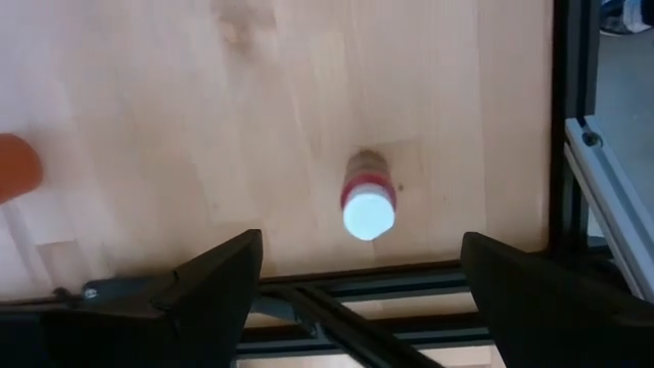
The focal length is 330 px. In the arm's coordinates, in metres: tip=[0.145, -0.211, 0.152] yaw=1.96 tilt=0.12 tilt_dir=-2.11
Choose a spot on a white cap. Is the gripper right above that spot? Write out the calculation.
White cap: pixel (369, 213)
Spot straight below the gripper: (359, 189)
Offset right in the picture: about 0.006 m
Offset up in the picture: about -0.010 m
Picture right, in the arm's axes = (cos(yaw), sin(yaw)) = (cos(1.96), sin(1.96)) = (-0.379, 0.925)
Picture up, in the arm's axes = (-sin(yaw), cos(yaw)) = (-0.925, -0.379)
Move = offset right * picture right + offset up * picture up = 0.006 * (-0.379, 0.925) + (-0.010) * (-0.925, -0.379) = (0.007, 0.009) m
Goal = tip + move = (0.145, -0.211) + (0.007, 0.009) = (0.152, -0.202) m
Length of the move = sqrt(0.007^2 + 0.009^2) = 0.011 m
Lined up (within 0.02 m)? 0.011 < 0.02, so yes
